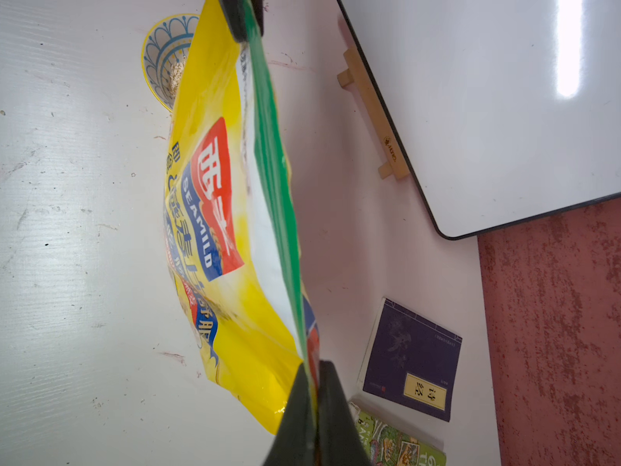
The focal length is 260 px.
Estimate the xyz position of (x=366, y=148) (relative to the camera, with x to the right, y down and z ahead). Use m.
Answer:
(0.095, -0.132, 0.436)

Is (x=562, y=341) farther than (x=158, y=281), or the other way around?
(x=562, y=341)

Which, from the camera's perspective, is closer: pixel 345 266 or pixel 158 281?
pixel 158 281

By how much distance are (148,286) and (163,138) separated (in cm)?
16.5

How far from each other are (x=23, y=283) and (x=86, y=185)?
0.345 feet

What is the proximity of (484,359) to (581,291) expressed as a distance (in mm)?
196

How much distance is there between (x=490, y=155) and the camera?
34.1 cm

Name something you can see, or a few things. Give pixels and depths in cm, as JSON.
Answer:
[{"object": "wooden stand", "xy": [368, 109], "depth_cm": 38.5}, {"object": "breakfast bowl", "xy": [163, 56], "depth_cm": 29.3}, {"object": "bag", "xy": [219, 226], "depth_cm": 12.7}]

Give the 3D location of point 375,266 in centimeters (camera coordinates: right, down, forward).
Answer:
(10.6, 5.0, 42.3)

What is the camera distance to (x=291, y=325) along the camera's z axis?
3.52 inches

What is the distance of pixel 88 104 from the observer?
11.49 inches

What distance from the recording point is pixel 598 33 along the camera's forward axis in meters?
0.256

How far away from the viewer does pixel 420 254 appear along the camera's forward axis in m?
0.462

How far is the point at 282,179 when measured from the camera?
82 mm

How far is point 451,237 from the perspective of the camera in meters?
0.405

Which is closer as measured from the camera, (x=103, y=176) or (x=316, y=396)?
(x=316, y=396)

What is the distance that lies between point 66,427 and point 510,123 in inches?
22.76

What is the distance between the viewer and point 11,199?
26.1 centimetres
